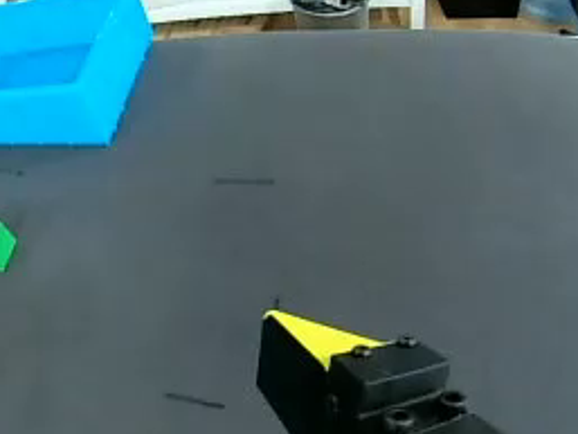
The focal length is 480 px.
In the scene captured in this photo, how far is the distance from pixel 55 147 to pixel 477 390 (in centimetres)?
39.0

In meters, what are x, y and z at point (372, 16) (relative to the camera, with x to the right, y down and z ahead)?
(0.331, -0.667, 1.558)

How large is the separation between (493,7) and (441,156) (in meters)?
1.506

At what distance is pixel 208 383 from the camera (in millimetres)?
269

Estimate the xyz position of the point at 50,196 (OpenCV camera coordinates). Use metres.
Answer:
(-0.194, -0.015, 0.355)

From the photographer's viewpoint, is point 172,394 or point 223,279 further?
point 223,279

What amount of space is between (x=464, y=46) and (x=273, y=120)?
0.665ft

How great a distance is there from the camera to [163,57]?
44.3cm

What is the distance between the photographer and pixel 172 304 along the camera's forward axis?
29.9cm

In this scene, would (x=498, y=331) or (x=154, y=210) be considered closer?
(x=498, y=331)

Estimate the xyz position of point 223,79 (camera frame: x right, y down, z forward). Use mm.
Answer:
(-56, -123, 415)

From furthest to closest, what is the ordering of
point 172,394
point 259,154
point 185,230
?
point 259,154, point 185,230, point 172,394

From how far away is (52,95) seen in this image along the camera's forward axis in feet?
1.079

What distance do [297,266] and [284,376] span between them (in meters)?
0.196

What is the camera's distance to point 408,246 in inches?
12.16

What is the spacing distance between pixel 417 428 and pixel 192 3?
1.653 metres

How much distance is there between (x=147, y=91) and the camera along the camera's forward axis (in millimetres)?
417

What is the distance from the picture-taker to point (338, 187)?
33.9 centimetres

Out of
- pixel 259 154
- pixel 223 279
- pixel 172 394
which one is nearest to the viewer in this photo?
pixel 172 394

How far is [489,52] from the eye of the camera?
15.84 inches

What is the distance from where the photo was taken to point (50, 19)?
440mm

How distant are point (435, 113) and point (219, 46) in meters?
0.220

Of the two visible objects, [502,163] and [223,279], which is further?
[502,163]
